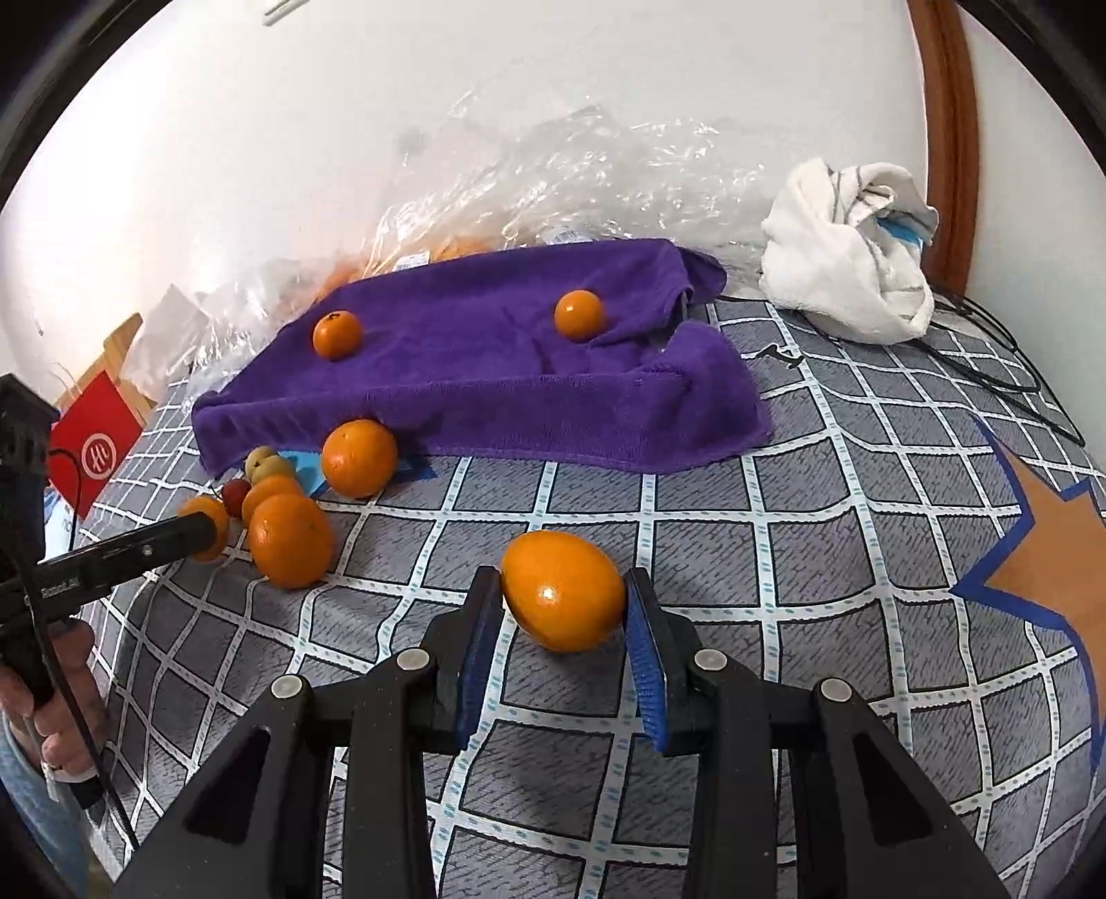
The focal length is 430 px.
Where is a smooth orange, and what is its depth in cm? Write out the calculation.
Position in the image: (562, 588)
Endpoints: (504, 596), (623, 584)
Size in pixels = sqrt((623 - 504)^2 + (596 - 584)^2) = 120 px
Actual size: about 3.1 cm
Distance = focal length * actual size / size in pixels = 430 * 3.1 / 120 = 11.1 cm
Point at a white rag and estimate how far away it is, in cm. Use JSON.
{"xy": [847, 235], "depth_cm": 18.9}
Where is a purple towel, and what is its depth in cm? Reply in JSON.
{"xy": [462, 363], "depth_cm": 25.7}
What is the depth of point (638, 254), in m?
0.293
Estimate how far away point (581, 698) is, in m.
0.112
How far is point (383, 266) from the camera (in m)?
0.417
